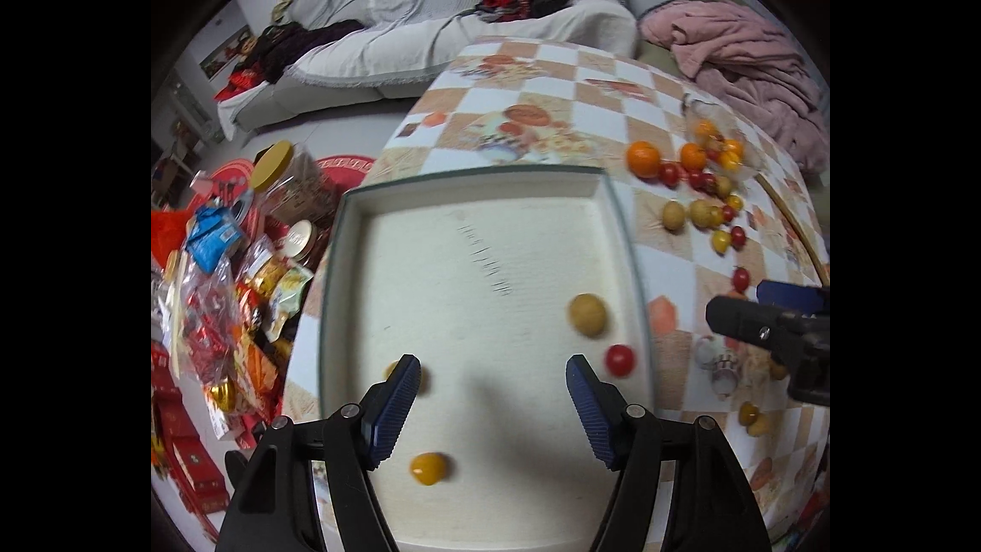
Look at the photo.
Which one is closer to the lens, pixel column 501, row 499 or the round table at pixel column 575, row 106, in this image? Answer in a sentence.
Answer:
When pixel column 501, row 499 and the round table at pixel column 575, row 106 are compared by distance to the camera, the closer is pixel column 501, row 499.
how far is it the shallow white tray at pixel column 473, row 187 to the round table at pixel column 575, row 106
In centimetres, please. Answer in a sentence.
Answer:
The distance from the shallow white tray at pixel column 473, row 187 to the round table at pixel column 575, row 106 is 18.8 cm.
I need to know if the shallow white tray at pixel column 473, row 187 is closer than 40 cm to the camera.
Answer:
yes
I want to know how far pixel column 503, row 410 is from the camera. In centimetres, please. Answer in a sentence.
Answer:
Seen from the camera, pixel column 503, row 410 lies at a depth of 15.7 cm.
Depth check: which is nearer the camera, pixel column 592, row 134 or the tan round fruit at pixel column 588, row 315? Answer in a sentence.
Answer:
Weighing pixel column 592, row 134 against the tan round fruit at pixel column 588, row 315 for camera distance, the nearer is the tan round fruit at pixel column 588, row 315.
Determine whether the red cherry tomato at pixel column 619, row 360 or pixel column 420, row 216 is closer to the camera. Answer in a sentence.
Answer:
Between the red cherry tomato at pixel column 619, row 360 and pixel column 420, row 216, the one closer to the camera is the red cherry tomato at pixel column 619, row 360.
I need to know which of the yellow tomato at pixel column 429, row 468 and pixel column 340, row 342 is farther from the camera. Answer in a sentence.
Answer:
Between the yellow tomato at pixel column 429, row 468 and pixel column 340, row 342, the one lying at greater depth is pixel column 340, row 342.
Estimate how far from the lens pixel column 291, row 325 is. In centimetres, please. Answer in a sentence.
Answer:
Relative to the camera, pixel column 291, row 325 sits at a depth of 30.2 cm.
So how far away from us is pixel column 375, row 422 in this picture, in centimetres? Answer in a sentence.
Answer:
Pixel column 375, row 422 sits 6.8 cm from the camera.
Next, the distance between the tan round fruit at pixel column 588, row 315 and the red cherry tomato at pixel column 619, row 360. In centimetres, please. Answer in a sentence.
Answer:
The distance separating the tan round fruit at pixel column 588, row 315 and the red cherry tomato at pixel column 619, row 360 is roughly 3.7 cm.
